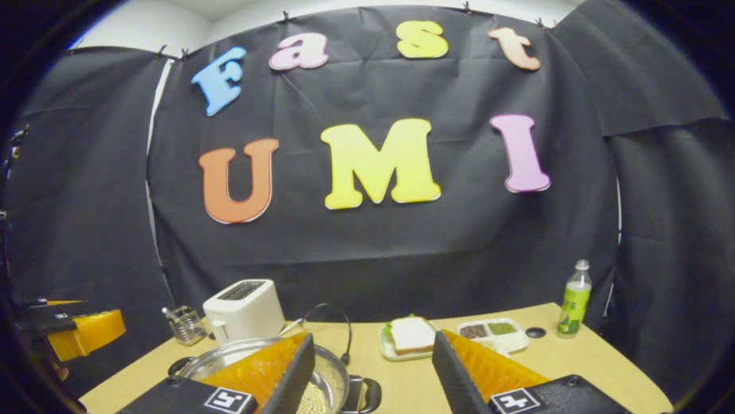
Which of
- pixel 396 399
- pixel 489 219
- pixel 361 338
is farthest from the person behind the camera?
pixel 489 219

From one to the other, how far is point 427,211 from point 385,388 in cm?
57.3

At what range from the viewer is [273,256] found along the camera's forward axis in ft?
2.628

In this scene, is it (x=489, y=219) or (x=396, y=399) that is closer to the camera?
(x=396, y=399)

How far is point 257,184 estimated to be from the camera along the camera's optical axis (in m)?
0.804

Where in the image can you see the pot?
[336,375]

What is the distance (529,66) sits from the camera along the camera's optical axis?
2.366 feet

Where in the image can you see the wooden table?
[596,363]

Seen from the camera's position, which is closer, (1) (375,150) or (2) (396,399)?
(2) (396,399)

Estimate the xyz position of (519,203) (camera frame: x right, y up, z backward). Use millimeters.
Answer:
(494, 25, -740)

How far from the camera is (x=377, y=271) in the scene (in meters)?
0.779

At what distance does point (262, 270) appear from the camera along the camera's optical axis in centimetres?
79.8

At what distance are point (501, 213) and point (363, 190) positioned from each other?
44.8 centimetres

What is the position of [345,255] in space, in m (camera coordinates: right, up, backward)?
(-0.071, -0.172, -0.791)

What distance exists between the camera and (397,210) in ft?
2.589

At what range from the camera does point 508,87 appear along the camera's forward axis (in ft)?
2.463

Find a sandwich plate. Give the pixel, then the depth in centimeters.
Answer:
[408,336], 50.3 centimeters

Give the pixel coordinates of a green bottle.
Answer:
(574, 311)

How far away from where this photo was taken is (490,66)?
29.75 inches

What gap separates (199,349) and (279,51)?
119.7 cm

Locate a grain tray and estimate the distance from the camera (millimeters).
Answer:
(489,331), 500 millimeters

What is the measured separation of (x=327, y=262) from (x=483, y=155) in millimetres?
635
